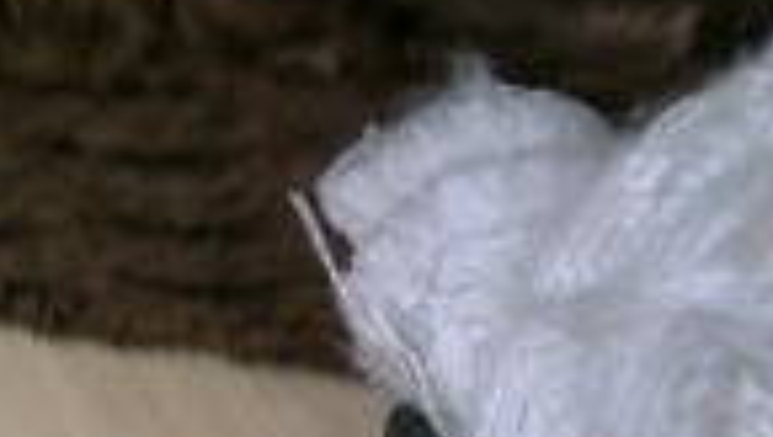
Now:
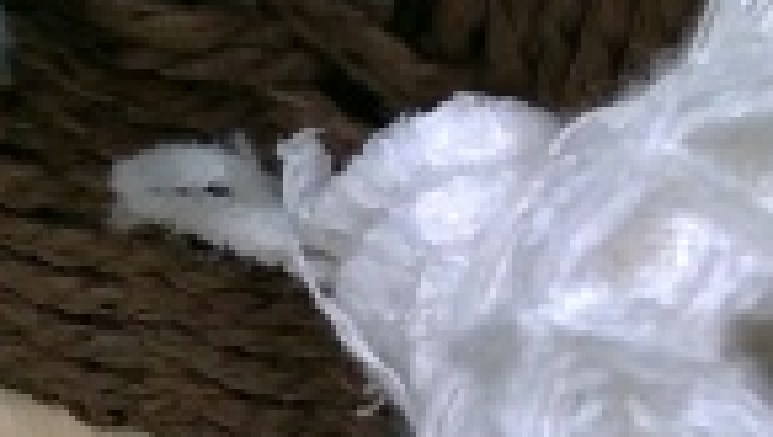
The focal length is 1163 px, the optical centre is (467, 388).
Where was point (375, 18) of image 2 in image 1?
moved
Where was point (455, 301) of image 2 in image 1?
moved
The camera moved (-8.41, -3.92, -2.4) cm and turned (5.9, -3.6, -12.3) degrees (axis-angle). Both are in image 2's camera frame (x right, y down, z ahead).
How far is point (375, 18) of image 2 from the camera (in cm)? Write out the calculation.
Same point in image 1: it moved, so can't triangulate
Depth ≈ 8.5 cm
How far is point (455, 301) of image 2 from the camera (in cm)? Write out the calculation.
Same point in image 1: it moved, so can't triangulate
Depth ≈ 7.7 cm
